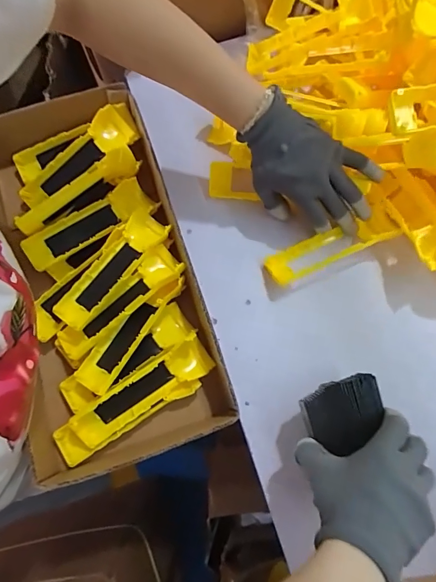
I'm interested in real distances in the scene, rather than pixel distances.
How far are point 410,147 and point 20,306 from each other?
1.307ft

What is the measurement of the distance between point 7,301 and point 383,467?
31.6 centimetres

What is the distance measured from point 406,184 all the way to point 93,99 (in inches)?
15.73

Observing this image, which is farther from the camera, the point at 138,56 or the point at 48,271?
the point at 48,271

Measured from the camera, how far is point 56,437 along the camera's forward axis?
41.8 centimetres

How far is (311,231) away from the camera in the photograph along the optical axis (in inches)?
18.40

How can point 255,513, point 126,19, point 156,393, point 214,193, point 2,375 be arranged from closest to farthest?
point 2,375, point 126,19, point 156,393, point 214,193, point 255,513

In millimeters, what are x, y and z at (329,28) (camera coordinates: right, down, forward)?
(139, -327, 484)

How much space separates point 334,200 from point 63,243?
1.080 feet

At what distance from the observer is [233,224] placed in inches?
19.03

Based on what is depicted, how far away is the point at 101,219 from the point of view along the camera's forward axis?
19.84 inches

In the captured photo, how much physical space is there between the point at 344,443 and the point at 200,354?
0.178m

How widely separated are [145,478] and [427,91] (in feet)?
3.359

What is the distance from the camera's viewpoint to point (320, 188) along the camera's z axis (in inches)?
16.14

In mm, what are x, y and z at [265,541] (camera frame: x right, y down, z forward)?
(72, 381, 590)

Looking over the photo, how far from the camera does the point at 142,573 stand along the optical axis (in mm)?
658

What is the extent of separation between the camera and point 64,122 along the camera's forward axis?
508 millimetres

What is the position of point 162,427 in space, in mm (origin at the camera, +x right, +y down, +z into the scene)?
(-65, 159, 453)

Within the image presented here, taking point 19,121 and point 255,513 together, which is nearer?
point 19,121

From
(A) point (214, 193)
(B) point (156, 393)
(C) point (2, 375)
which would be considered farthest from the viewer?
(A) point (214, 193)

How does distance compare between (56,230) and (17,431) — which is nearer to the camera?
(17,431)

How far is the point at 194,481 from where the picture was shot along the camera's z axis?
101.2cm

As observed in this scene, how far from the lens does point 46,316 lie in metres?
0.456
